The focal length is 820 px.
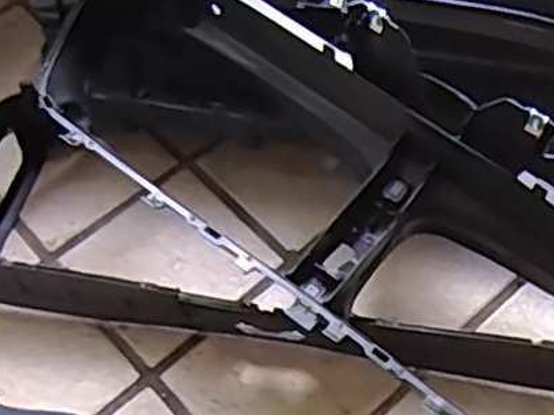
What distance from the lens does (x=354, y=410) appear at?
0.92 meters

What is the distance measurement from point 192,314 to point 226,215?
0.18m

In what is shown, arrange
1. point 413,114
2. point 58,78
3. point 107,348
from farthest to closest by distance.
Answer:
point 107,348 > point 58,78 > point 413,114

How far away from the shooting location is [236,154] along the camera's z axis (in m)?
1.11

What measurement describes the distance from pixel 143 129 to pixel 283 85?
25.4 centimetres

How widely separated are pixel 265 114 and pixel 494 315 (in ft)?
1.28

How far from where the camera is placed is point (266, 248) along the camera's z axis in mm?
1024

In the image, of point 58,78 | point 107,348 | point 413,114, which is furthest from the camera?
point 107,348

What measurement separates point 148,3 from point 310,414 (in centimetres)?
50.2

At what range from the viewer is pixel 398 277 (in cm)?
98.9

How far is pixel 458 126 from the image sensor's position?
811 mm

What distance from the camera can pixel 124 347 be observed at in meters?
1.00

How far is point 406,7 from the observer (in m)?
0.93

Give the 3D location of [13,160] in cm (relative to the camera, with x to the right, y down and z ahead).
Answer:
(-32.9, -5.8, 110.6)

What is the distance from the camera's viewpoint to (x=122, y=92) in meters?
1.10

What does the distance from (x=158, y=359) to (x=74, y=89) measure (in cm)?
32.0

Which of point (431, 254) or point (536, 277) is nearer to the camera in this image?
point (536, 277)

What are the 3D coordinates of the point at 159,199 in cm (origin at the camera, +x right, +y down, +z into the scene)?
(-11.1, -0.8, 82.6)

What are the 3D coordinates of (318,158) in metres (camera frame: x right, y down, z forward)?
(0.058, -0.067, 1.113)

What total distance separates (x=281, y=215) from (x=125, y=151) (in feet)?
0.73

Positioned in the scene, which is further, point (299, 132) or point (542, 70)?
point (299, 132)

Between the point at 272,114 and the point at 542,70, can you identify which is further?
the point at 272,114

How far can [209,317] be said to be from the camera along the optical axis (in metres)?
0.91
